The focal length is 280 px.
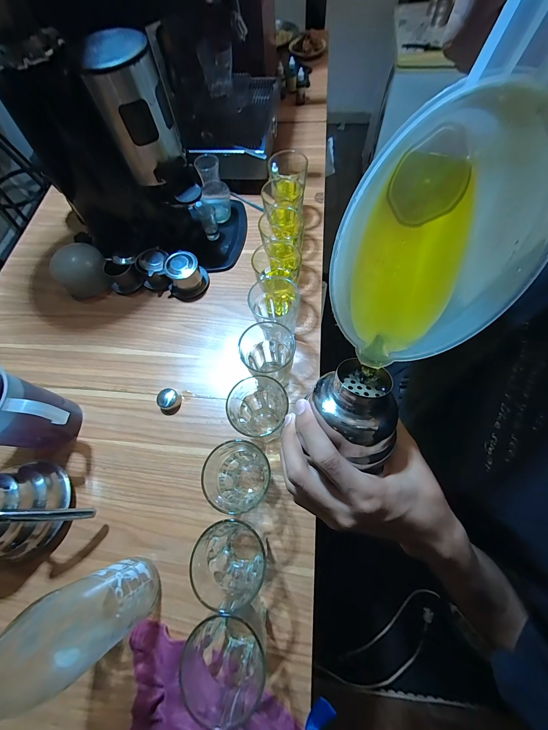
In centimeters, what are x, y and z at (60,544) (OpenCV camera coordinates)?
(-34.9, 29.3, 45.3)

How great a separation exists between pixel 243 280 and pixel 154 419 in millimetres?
354

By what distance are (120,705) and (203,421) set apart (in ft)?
1.256

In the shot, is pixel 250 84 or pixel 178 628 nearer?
pixel 178 628

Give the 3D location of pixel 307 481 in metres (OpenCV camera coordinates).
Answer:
(0.025, 0.088, 0.209)

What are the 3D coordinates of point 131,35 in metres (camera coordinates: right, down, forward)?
(-0.209, -0.486, 0.409)

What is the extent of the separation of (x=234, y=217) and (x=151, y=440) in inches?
22.85

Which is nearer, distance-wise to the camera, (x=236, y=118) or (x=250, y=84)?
(x=236, y=118)

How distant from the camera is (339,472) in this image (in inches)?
7.49

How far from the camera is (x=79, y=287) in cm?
63.4

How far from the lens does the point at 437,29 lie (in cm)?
145.9

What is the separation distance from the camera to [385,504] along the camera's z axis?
19.6 centimetres

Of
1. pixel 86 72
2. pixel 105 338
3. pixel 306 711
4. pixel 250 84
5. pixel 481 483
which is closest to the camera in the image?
pixel 481 483

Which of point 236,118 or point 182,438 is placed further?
point 236,118

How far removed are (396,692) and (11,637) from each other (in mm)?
1488

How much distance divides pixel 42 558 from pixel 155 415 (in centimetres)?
27.2

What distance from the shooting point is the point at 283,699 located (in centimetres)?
36.2

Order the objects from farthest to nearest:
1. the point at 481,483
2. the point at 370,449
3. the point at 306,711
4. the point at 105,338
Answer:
1. the point at 105,338
2. the point at 306,711
3. the point at 481,483
4. the point at 370,449

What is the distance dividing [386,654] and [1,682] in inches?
58.18

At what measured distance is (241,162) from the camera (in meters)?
0.759

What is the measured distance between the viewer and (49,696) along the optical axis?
251mm

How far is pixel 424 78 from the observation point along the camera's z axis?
4.713 feet

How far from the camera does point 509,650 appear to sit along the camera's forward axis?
0.256 metres
